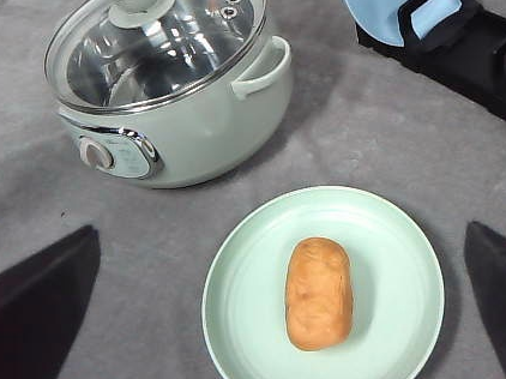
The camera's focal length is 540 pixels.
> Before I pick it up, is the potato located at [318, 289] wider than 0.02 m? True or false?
true
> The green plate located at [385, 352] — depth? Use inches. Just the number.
16.5
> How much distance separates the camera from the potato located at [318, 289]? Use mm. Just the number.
416
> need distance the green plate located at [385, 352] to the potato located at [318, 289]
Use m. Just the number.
0.071
